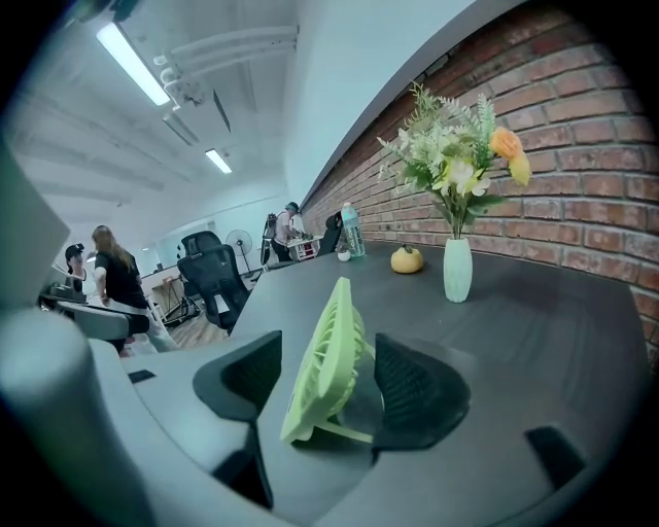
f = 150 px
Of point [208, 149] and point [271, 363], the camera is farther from point [208, 149].
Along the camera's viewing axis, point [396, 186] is 0.73 m out.
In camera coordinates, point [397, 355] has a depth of 0.06 m.
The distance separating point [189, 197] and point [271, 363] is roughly 5.33 m.
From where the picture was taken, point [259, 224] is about 4.28 m away.
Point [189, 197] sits 3.37 m from the camera.
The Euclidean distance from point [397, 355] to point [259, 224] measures 4.76 m.
